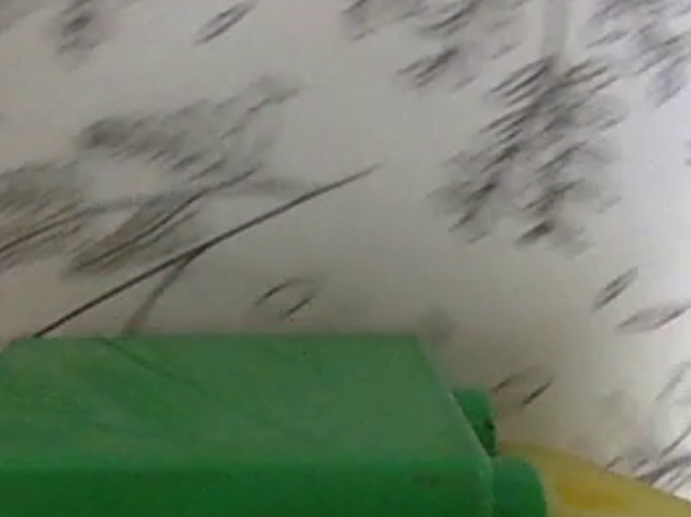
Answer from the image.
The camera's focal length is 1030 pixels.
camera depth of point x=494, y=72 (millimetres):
98
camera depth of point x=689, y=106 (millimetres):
98
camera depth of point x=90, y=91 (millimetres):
99
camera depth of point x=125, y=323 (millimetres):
102
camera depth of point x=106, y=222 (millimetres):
101
